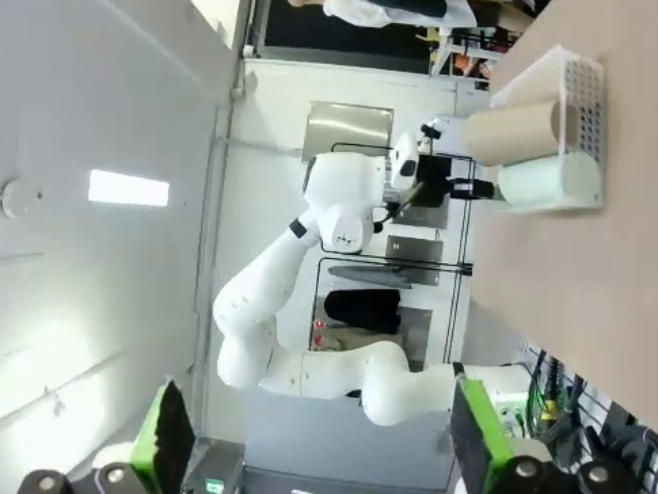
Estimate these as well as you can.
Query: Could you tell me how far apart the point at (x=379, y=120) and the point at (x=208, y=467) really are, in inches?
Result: 133.6 in or so.
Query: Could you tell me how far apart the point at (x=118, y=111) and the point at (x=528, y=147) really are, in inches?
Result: 94.8 in or so.
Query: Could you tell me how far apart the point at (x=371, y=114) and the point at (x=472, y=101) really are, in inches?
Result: 36.9 in or so.
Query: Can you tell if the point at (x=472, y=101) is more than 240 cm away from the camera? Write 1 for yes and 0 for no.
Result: 1
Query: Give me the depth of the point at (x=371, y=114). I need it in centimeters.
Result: 424.3 cm or so.
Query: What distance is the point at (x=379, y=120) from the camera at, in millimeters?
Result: It's roughly 4240 mm from the lens.
